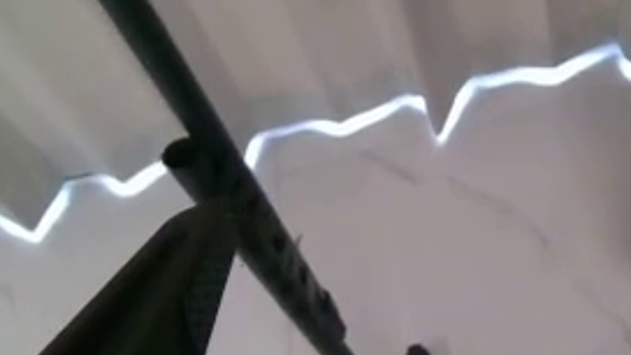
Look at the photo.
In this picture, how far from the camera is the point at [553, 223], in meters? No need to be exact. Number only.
1.2
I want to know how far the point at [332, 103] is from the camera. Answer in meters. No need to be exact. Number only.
1.4
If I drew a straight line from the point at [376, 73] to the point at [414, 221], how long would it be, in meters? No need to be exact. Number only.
0.3
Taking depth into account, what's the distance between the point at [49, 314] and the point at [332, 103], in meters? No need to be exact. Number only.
0.6
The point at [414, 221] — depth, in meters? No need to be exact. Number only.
1.3
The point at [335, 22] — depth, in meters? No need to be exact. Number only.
1.3
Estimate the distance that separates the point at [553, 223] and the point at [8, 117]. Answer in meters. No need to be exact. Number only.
0.9
